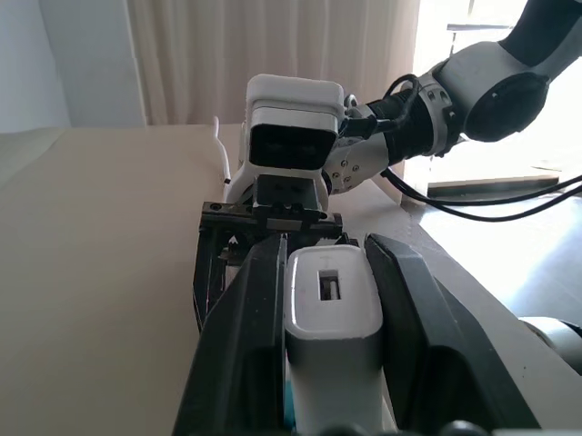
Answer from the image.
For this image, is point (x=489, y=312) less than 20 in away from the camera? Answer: yes
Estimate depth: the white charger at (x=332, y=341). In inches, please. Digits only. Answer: 2.8
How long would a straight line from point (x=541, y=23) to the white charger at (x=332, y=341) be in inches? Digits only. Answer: 11.6
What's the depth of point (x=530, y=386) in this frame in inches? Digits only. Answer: 7.0
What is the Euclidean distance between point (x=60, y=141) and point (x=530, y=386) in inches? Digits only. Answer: 24.9
